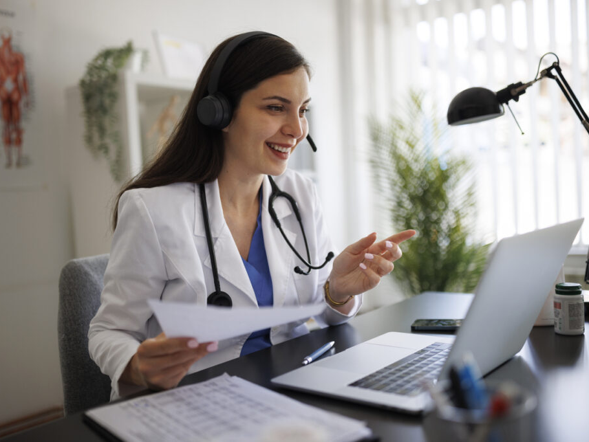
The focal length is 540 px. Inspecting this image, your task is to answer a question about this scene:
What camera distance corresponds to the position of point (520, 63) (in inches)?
143

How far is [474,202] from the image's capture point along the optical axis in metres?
3.56

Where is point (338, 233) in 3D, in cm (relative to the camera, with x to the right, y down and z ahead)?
(35, 10, 433)

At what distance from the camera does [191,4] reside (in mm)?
3199

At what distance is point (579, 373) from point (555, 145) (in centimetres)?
300

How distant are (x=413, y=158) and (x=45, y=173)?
226cm

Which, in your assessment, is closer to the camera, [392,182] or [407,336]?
[407,336]

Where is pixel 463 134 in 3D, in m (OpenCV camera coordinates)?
(1.20, -0.61, 3.83)

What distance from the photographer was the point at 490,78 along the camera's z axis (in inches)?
146

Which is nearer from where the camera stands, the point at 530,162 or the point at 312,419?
the point at 312,419

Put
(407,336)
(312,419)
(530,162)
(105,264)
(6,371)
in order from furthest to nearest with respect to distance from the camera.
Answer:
(530,162) > (6,371) > (105,264) > (407,336) > (312,419)

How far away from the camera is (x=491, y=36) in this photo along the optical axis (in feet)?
12.1

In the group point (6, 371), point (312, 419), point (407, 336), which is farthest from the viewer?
point (6, 371)

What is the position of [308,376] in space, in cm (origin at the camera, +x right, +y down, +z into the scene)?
(2, 26, 91)

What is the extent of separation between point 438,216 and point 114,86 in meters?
2.13

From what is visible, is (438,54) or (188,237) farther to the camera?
(438,54)

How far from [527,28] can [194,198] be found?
120 inches

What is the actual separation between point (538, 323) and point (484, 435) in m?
0.84

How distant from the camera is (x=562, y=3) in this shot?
3.45 meters

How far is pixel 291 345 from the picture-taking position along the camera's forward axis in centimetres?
116

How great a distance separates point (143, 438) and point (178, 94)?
2209mm

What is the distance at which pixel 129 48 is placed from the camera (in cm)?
240

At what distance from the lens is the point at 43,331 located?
2.49 m
